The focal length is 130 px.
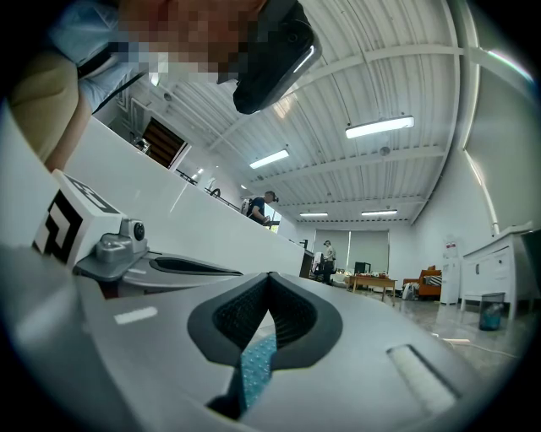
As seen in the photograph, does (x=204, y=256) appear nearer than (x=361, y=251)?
Yes

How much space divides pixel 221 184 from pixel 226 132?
6.005ft

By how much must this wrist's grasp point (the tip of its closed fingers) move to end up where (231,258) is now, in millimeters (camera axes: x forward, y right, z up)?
(413, -147, -145)

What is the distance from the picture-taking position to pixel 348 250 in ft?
14.852

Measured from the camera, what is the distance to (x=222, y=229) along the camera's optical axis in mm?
500

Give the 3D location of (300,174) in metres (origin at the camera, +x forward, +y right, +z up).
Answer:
(3.361, 0.891, 1.027)

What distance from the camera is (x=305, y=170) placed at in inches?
128.02

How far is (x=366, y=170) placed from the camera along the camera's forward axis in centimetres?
263.4

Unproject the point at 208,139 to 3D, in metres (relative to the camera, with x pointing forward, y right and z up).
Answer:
(3.406, -1.781, 2.190)

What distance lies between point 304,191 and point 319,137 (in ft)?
6.913

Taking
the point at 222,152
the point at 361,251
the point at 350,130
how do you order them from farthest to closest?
1. the point at 361,251
2. the point at 222,152
3. the point at 350,130

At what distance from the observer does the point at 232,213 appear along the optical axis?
53.5 cm

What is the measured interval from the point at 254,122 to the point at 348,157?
2240 millimetres

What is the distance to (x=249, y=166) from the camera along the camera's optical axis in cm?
391.1

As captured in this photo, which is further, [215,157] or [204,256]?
[215,157]

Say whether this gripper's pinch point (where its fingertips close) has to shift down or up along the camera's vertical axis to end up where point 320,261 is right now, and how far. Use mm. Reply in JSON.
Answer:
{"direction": "down", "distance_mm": 1815}

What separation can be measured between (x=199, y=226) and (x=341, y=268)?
547.1 cm

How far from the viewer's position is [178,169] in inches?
133.29

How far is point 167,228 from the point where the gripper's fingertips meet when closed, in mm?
397

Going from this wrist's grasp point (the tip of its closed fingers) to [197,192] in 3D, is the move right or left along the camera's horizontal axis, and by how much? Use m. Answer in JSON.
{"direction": "left", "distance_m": 0.245}

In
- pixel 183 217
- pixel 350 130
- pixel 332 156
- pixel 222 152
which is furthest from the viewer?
pixel 222 152

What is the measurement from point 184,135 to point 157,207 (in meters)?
4.196

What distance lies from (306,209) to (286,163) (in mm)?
2381

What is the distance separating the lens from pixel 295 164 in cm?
331.0

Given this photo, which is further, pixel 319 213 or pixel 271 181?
pixel 319 213

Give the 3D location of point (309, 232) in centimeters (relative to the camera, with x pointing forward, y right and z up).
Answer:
(542.8, 183.7, -88.8)

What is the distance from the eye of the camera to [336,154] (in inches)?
101.77
